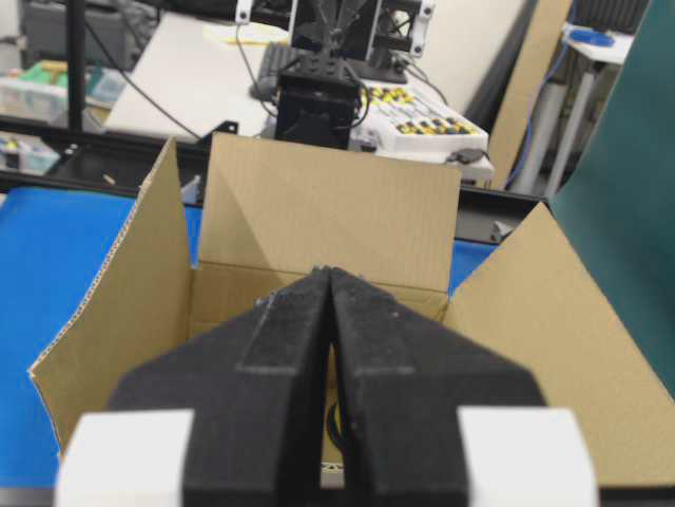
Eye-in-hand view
Input: Report the depth value at the point at column 354, row 280.
Output: 148 millimeters
Input: Report the depth value at the point at column 179, row 369.
Output: 98 millimeters
Input: Report the depth value at the point at column 169, row 491.
Output: 78 millimeters
Input: Report the depth value at the point at column 255, row 383.
Output: 93 millimeters
Input: Report the depth value at the point at column 290, row 364.
Output: 101 millimeters
